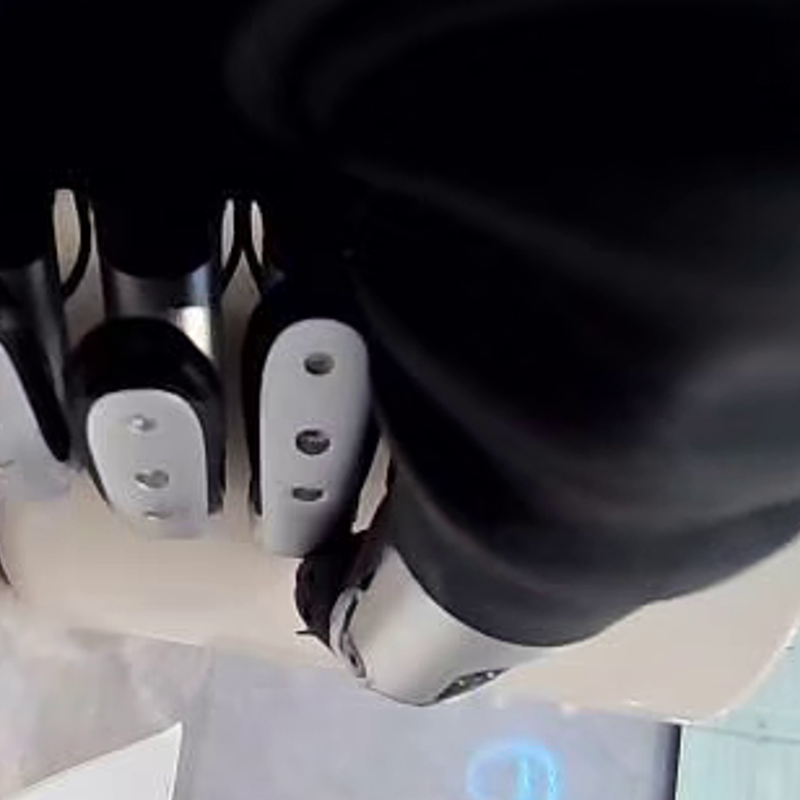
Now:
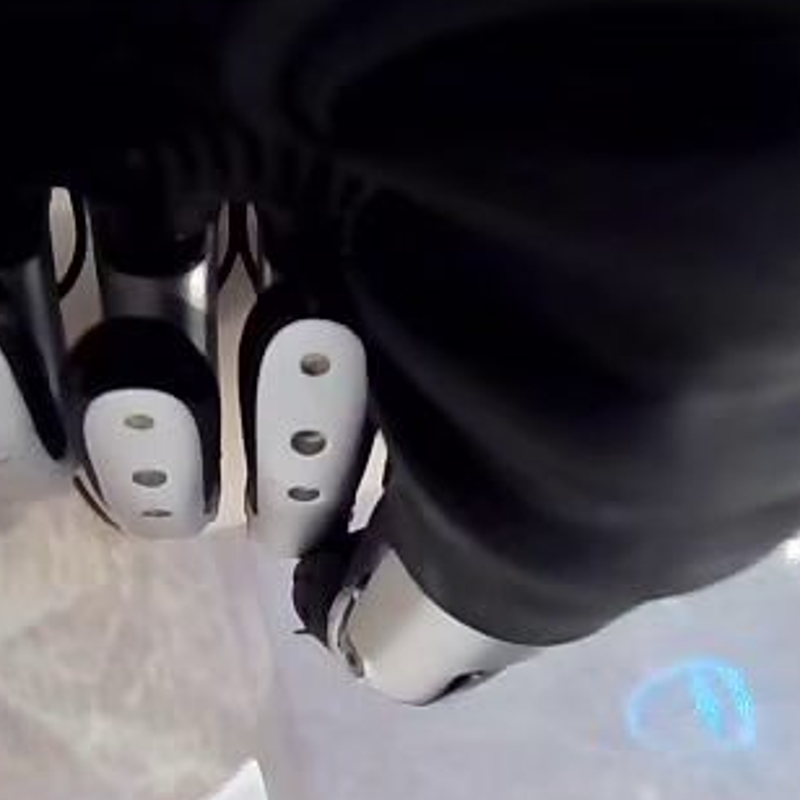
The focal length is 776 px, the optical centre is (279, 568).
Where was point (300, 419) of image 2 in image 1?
moved
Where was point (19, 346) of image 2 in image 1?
on the gripper
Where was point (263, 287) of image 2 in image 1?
on the gripper
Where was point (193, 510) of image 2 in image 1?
on the gripper
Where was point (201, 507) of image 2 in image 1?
on the gripper
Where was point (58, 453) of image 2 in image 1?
on the gripper
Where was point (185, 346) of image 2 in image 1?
on the gripper
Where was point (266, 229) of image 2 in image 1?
on the gripper
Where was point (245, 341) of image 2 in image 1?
on the gripper
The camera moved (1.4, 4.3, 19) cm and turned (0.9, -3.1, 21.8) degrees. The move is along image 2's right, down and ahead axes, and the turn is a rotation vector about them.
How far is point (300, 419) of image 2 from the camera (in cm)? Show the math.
In image 1: it moved, so can't triangulate
Estimated depth ≈ 9.1 cm
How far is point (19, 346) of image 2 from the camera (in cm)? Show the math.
In image 1: it moves with the camera, so can't triangulate
Estimated depth ≈ 8.4 cm
